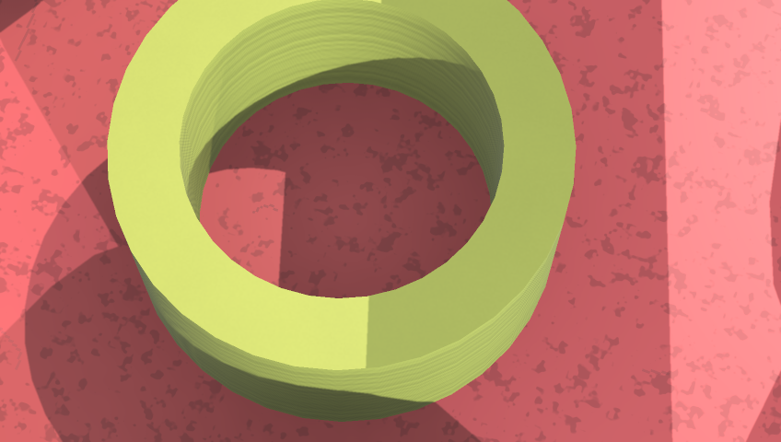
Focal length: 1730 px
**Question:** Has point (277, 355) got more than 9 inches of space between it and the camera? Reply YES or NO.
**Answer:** YES

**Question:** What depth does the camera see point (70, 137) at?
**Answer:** Its depth is about 18.0 inches.

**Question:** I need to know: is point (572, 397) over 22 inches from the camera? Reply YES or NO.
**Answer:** NO

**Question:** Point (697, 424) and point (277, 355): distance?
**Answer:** My estimate is 4.4 inches.

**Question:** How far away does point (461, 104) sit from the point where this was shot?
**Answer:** Close to 17.4 inches.

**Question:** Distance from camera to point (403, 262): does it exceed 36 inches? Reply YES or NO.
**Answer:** NO

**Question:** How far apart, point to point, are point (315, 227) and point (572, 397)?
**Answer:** Roughly 3.1 inches in a straight line.

